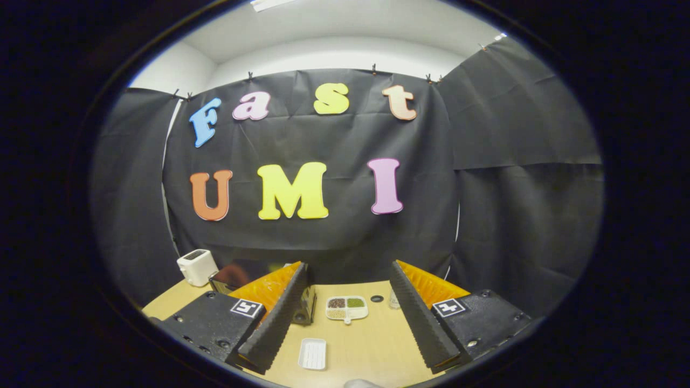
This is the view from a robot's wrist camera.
Query: What distance separates the white divided dish at 347,309 from point 281,224?
Result: 21.2 in.
Query: Distance of the white divided dish at 347,309 from the lens?
Result: 20.4 in.
Query: Can you estimate how far the dark toaster oven at 233,275 is from point 389,318?
Result: 23.3 in.
